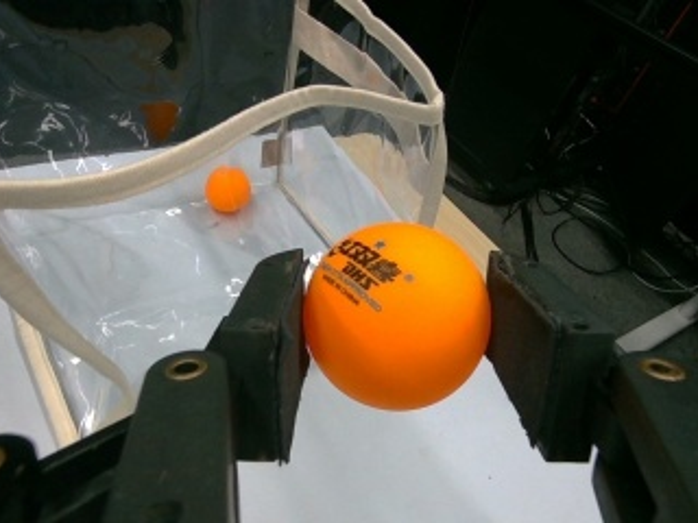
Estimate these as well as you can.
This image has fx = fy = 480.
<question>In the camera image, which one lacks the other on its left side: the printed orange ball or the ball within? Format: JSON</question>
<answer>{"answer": "the ball within"}</answer>
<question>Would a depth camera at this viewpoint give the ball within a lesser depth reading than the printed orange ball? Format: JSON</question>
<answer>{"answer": "no"}</answer>
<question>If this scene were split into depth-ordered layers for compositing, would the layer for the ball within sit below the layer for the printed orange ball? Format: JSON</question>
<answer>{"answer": "yes"}</answer>
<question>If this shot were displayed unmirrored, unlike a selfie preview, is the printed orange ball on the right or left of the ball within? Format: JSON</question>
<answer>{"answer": "right"}</answer>
